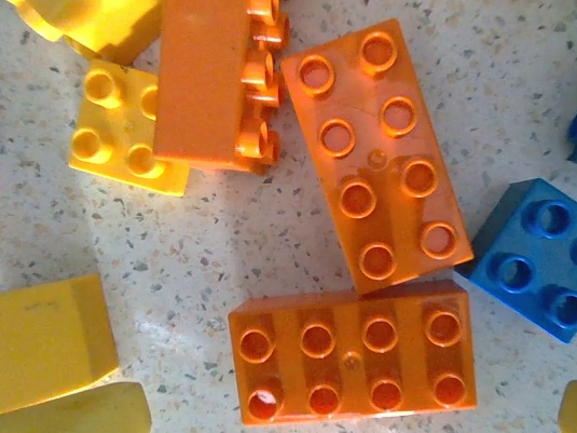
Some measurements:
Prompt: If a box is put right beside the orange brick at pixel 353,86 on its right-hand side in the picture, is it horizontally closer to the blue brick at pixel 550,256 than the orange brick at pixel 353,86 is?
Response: yes

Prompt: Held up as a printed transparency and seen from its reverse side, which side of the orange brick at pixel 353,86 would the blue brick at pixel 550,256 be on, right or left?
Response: left

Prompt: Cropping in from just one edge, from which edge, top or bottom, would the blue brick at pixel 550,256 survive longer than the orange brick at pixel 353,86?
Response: top

